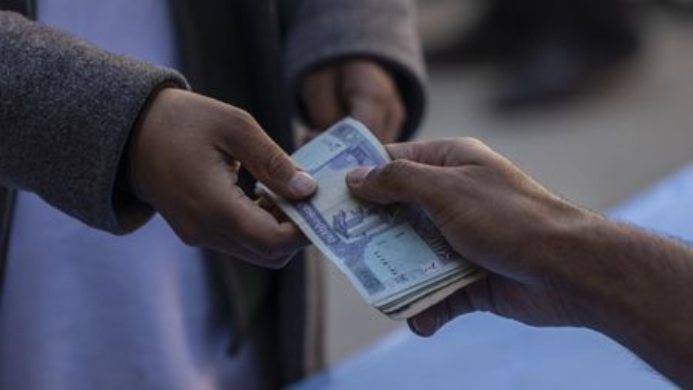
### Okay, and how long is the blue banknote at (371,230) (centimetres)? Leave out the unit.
14.0

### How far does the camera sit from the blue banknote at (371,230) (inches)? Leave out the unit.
43.8

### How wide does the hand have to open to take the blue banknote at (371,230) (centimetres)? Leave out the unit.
6.9

